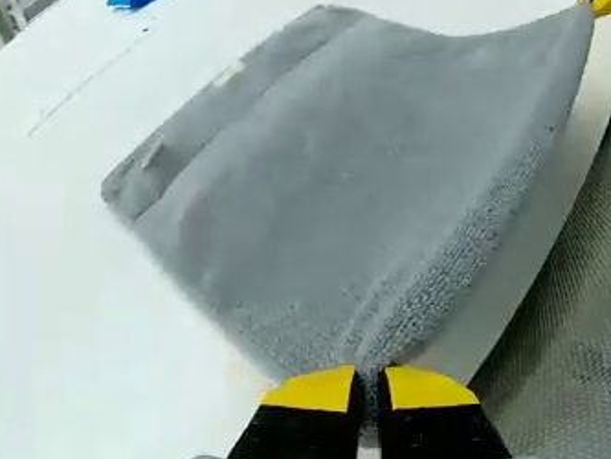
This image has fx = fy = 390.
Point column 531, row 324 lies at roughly 21cm from the camera.
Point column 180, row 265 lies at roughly 28cm from the camera.
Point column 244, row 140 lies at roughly 32cm from the camera.
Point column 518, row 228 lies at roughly 24cm from the camera.
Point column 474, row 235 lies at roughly 14cm from the camera.
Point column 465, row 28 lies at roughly 37cm from the camera.
